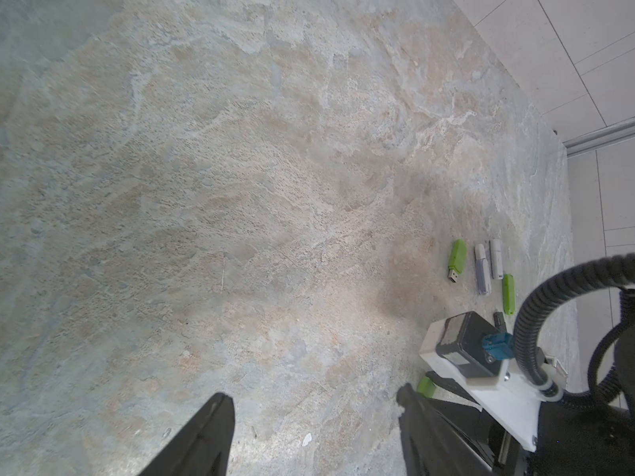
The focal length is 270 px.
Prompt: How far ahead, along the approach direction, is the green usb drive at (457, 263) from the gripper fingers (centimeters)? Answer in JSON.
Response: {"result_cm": 22.3}

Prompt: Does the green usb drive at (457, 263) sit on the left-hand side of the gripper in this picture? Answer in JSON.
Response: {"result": false}

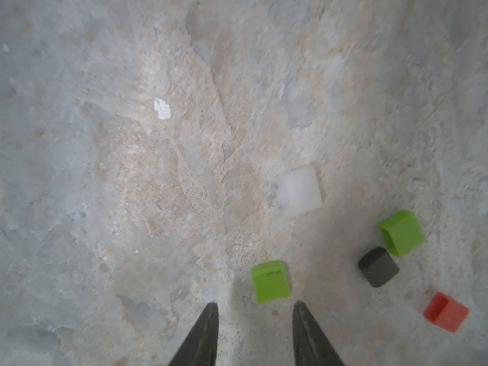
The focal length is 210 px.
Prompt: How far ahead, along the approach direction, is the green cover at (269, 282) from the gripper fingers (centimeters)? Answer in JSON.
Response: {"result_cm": 1.6}

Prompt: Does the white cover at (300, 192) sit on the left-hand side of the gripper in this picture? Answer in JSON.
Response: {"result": false}

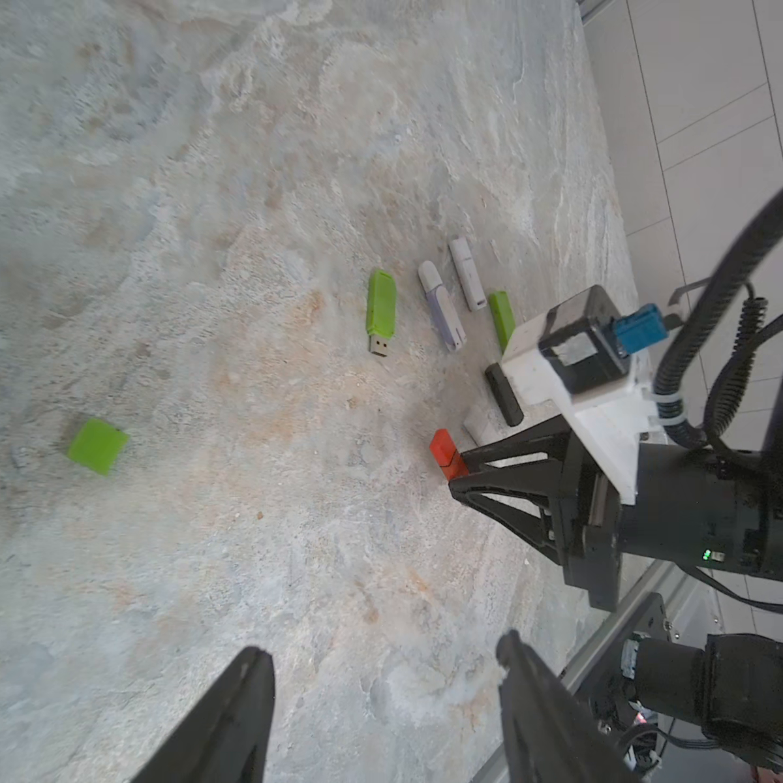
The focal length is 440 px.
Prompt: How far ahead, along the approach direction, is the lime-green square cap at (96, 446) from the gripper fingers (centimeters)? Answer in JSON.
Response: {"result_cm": 9.0}

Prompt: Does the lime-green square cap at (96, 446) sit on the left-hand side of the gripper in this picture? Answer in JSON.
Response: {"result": true}

